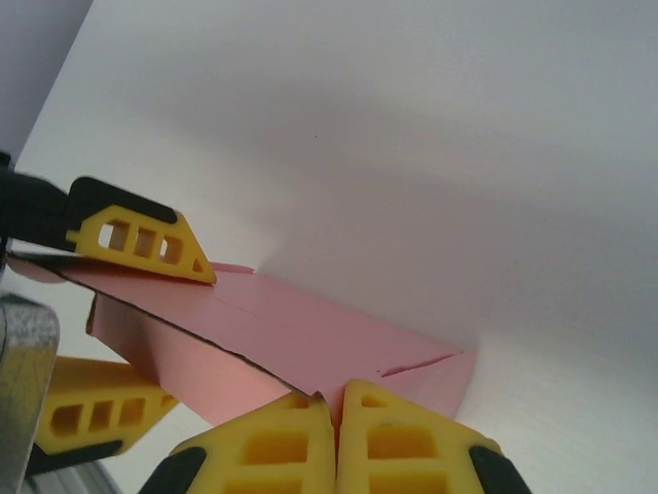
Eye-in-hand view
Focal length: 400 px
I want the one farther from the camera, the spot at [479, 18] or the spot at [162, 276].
The spot at [479, 18]
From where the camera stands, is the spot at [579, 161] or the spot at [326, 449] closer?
The spot at [326, 449]
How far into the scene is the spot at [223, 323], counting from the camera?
~12.5 cm
